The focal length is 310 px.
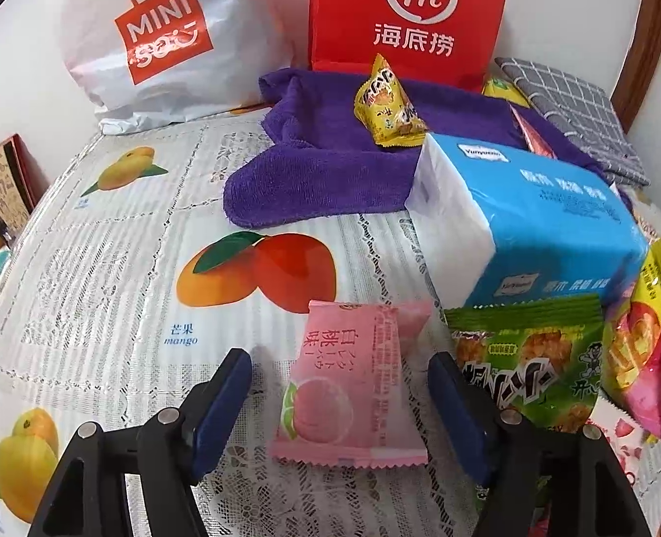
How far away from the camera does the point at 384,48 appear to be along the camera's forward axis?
27.2 centimetres

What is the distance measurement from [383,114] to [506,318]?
19.2 cm

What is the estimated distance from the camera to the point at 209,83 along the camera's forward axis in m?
0.249

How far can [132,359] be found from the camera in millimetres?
113

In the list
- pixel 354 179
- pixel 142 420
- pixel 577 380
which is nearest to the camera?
pixel 577 380

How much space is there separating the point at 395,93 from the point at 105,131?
1.066 ft

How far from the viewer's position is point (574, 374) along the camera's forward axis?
0.217 feet

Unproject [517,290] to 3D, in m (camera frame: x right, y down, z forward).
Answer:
(0.082, 0.009, 0.115)

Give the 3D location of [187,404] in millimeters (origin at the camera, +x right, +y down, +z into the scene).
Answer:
(-42, 39, 76)

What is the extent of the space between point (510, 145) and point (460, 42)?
0.139 m

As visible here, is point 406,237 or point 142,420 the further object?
point 406,237

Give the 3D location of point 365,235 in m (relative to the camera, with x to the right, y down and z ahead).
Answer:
(0.020, -0.019, 0.171)

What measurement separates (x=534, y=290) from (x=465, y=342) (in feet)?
0.142

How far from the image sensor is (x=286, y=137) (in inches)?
6.95

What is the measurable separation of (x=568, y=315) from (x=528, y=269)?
0.038 meters

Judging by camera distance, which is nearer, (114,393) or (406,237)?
(114,393)

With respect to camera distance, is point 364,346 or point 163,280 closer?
point 364,346

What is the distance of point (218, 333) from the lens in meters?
0.125

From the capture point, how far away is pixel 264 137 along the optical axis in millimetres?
239

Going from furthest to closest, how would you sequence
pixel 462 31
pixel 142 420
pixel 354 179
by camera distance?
pixel 462 31, pixel 354 179, pixel 142 420

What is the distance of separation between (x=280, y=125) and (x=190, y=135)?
0.391 feet

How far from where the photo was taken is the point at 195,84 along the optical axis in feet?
0.801

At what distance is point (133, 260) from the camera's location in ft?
0.491
